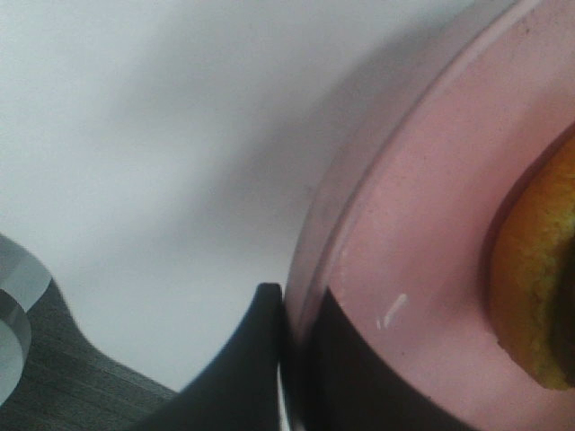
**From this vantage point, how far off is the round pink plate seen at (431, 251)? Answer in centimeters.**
12.4 centimeters.

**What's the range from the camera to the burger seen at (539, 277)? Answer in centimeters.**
12.5 centimeters.

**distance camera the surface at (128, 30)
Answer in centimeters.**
16.1 centimeters.

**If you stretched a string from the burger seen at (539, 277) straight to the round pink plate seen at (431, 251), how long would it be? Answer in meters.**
0.030 meters.

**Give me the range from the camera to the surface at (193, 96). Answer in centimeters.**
17.6 centimeters.

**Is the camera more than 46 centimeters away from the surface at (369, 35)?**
No.

